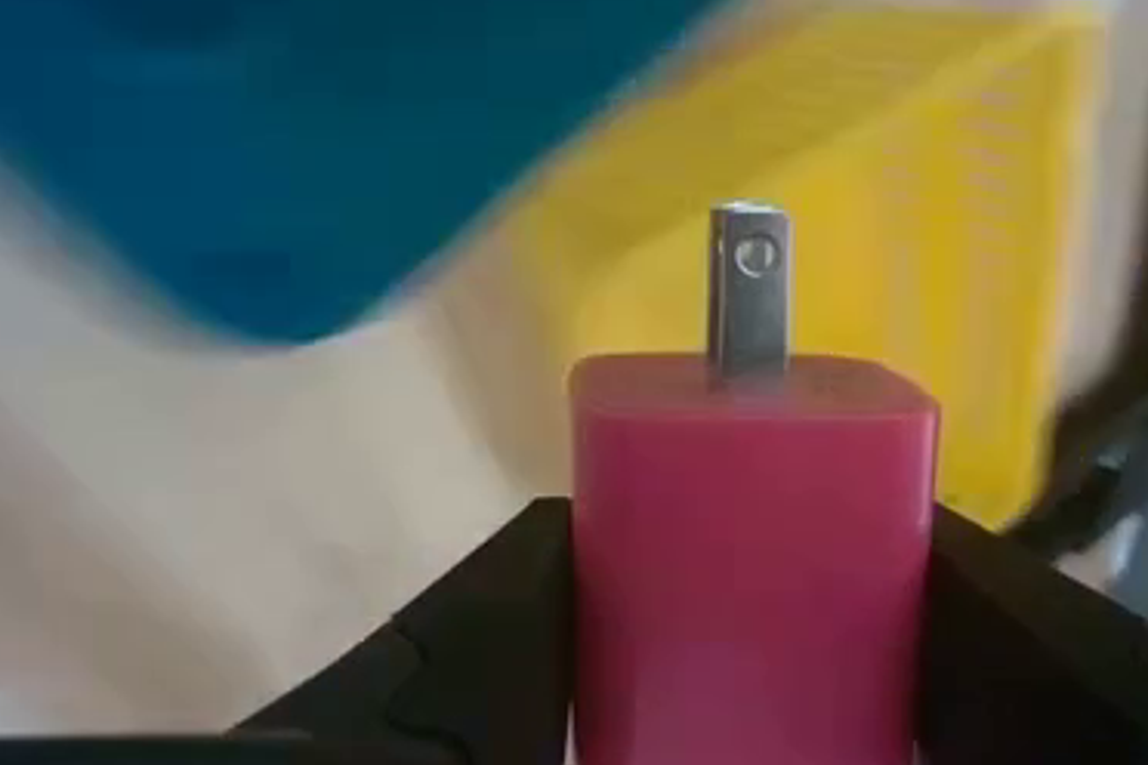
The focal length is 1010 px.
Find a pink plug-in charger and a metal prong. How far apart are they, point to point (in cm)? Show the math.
Pink plug-in charger: at (754, 451), depth ~ 8.5 cm
Metal prong: at (748, 294), depth ~ 10.9 cm
Difference in the image plane ~ 1.5 cm
Depth difference = 10.9 - 8.5 = 2.4 cm
Distance = sqrt(difference in the image plane**2 + depth difference**2) = sqrt(1.5**2 + 2.4**2) = 2.8 cm
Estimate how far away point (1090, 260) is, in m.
0.354
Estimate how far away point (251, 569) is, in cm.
21.9
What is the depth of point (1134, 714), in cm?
6.2
